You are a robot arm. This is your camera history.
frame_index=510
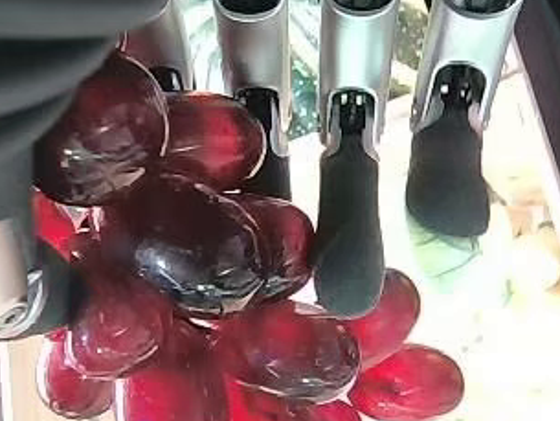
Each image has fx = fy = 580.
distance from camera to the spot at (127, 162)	9.2 cm
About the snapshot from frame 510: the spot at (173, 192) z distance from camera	10.0 cm
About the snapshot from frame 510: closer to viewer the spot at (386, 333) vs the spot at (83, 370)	the spot at (83, 370)
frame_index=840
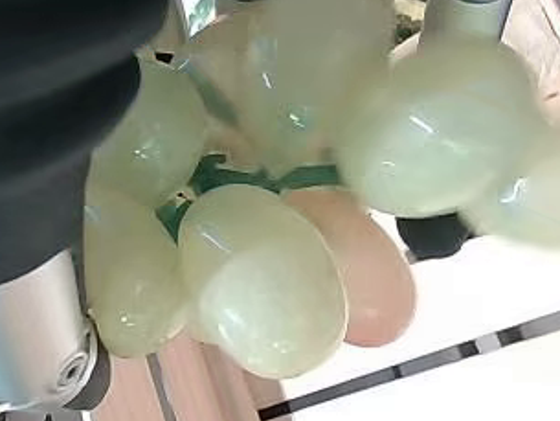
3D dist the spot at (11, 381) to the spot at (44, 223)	3.1 cm
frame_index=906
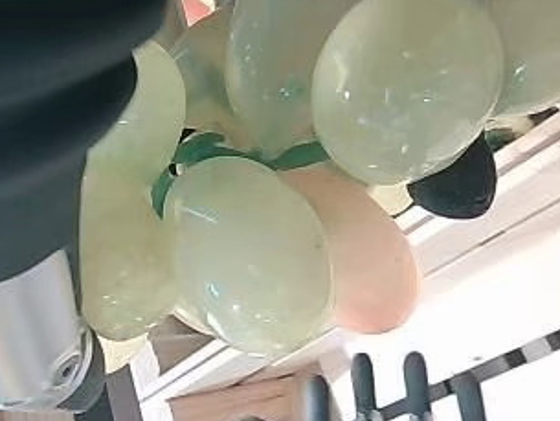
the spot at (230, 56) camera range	10.6 cm
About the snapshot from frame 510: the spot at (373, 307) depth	11.4 cm
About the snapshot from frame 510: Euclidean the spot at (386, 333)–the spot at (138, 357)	5.6 cm
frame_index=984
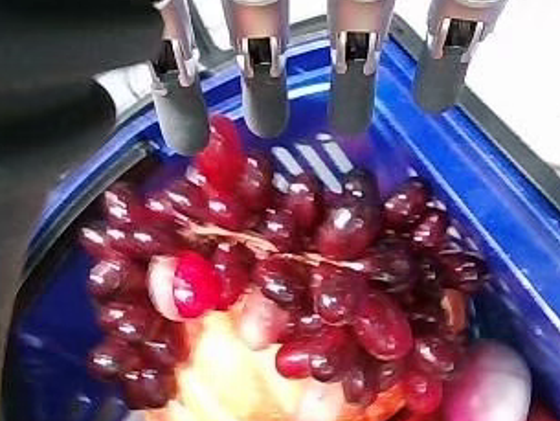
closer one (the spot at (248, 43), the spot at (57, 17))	the spot at (57, 17)
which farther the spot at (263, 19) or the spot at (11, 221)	the spot at (263, 19)
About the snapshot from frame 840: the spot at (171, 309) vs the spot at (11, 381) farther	the spot at (171, 309)
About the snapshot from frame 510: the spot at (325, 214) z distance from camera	11.9 cm
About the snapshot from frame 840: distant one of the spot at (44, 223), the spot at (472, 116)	the spot at (472, 116)
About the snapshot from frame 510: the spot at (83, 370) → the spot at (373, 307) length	5.5 cm
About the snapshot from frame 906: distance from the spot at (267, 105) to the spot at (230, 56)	1.1 cm
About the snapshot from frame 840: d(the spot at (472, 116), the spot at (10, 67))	6.9 cm
